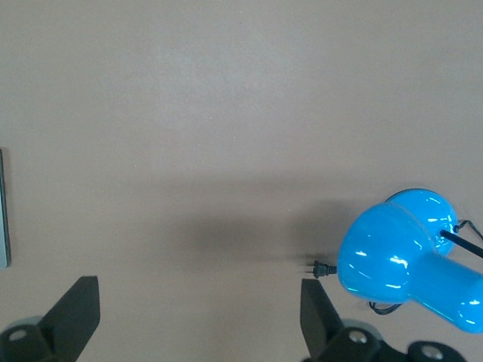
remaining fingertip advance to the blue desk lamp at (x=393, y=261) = 16.7 centimetres.
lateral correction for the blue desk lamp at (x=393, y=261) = Right.
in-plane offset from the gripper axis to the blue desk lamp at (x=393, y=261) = 17.8 centimetres to the right, 6.0 centimetres down.
